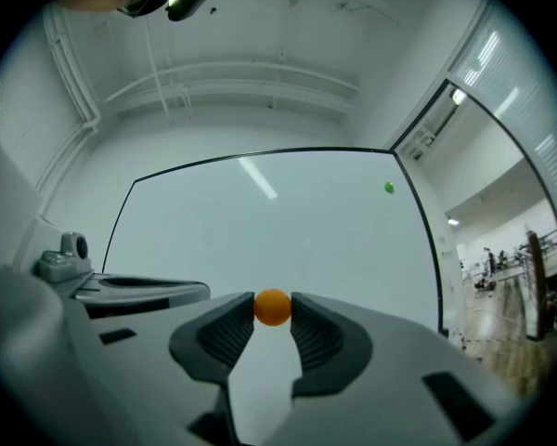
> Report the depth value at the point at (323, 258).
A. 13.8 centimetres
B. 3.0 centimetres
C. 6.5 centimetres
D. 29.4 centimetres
D.
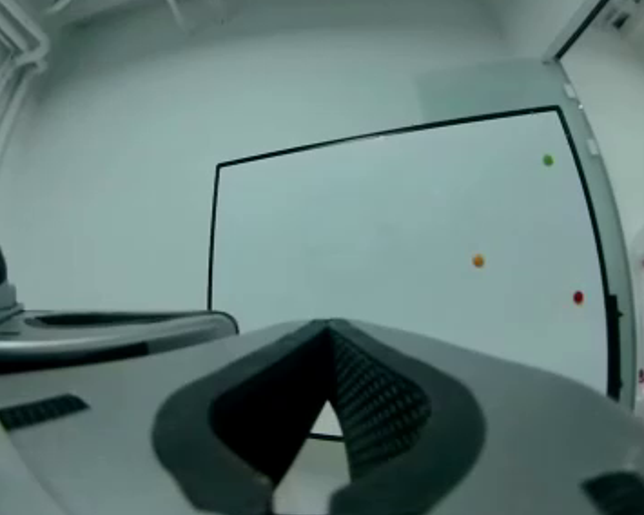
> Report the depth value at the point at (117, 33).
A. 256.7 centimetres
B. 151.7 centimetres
B.
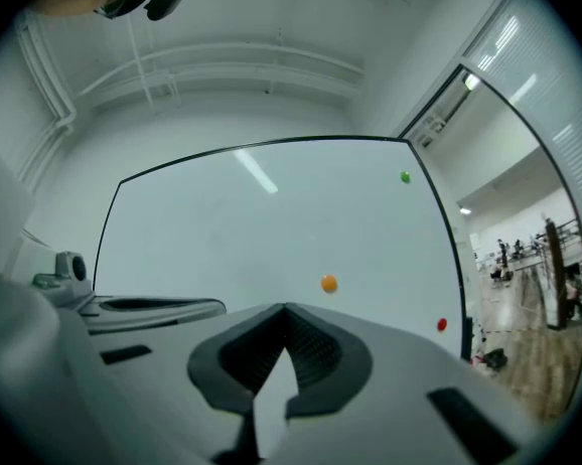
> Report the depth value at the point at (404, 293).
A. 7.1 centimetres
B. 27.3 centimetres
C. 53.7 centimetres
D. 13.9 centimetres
B.
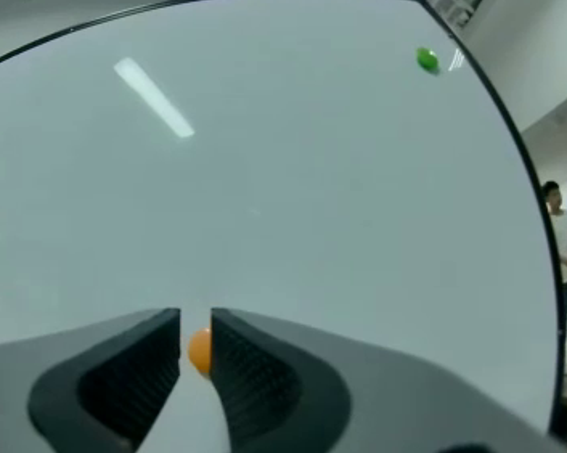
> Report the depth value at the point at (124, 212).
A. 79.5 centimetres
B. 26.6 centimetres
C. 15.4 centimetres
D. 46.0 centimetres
C.
